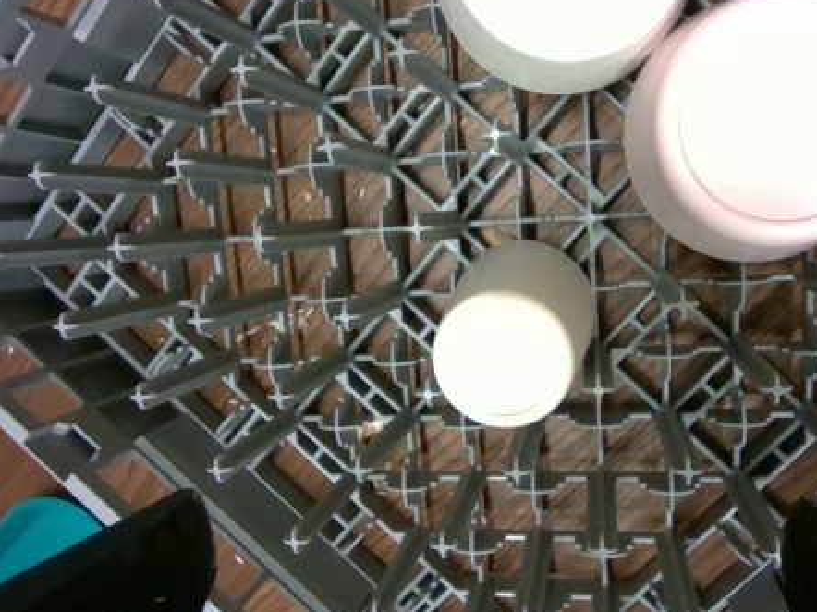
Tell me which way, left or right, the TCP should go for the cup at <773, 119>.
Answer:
The lateral correction needed for the cup at <773, 119> is to the right.
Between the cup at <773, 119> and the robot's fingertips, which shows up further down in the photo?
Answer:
The robot's fingertips are further down in the photo.
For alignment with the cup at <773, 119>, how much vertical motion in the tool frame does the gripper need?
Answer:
From the hand camera's perspective, the cup at <773, 119> is offset from the gripper centerline by 1.6 inches up.
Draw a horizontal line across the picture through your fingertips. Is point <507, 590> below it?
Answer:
Yes.
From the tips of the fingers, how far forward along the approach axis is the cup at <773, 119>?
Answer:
The axial distance from the jaws to the cup at <773, 119> is 6.4 inches.
